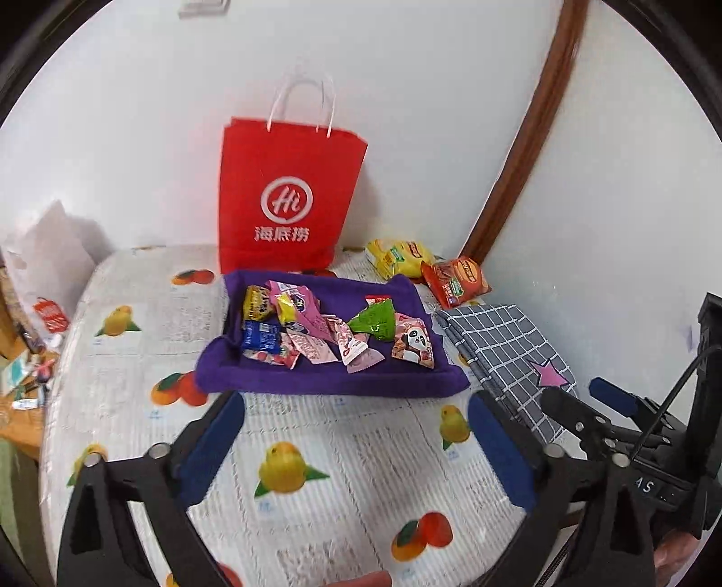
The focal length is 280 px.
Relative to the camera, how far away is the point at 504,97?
0.452m

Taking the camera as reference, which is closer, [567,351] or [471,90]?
[471,90]

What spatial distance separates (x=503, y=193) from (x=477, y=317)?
0.396 m

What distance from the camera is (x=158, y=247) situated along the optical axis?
1.542 ft

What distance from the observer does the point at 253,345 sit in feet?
1.112

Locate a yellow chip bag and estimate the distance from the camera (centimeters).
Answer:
(397,258), 57.8 centimeters

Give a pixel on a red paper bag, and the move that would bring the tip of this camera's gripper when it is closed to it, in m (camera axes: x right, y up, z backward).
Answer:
(287, 199), offset (-0.109, 0.217, -0.278)

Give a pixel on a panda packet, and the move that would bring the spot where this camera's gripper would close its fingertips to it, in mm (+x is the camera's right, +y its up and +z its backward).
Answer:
[413, 346], offset (86, -14, -274)

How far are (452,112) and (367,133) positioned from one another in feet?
0.688

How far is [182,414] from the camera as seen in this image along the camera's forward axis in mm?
268

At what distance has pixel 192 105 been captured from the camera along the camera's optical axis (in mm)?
313

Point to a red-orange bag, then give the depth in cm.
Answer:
(456, 281), 58.1 cm

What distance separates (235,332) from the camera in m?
0.362

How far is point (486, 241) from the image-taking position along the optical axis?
29.52 inches

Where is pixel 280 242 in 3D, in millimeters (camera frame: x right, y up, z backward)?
(-132, 124, -467)

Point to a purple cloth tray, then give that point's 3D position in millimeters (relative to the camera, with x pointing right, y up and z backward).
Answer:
(325,384), at (-38, -89, -338)

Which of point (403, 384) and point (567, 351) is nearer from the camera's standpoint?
point (403, 384)

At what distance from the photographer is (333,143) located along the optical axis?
14.35 inches

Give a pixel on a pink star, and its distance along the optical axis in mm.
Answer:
(550, 375), 459 mm

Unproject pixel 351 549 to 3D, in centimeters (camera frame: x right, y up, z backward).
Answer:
(-0.4, -24.3, -20.8)

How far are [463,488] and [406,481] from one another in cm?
8.3

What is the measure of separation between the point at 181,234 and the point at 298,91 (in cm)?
36.8

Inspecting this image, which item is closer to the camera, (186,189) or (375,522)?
(375,522)
